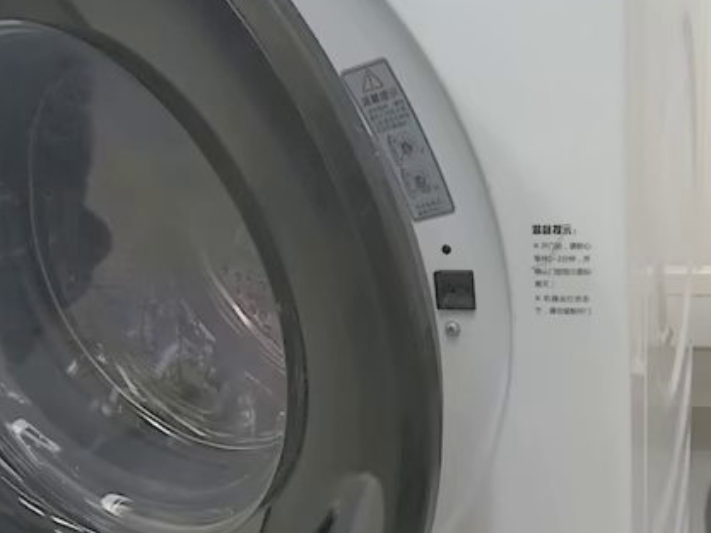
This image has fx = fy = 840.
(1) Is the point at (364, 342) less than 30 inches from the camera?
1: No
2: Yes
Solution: 2
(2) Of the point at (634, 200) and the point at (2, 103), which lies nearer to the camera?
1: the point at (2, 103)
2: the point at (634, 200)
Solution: 2
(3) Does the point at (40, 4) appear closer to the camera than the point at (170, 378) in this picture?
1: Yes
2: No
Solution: 1
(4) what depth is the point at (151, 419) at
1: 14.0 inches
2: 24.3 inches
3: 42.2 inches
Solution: 2
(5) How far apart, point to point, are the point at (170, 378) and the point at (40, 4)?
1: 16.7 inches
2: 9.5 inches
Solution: 2
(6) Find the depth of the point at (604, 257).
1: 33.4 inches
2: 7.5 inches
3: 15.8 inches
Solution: 3
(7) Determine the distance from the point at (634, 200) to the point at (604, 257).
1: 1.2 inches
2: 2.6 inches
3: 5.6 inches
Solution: 1
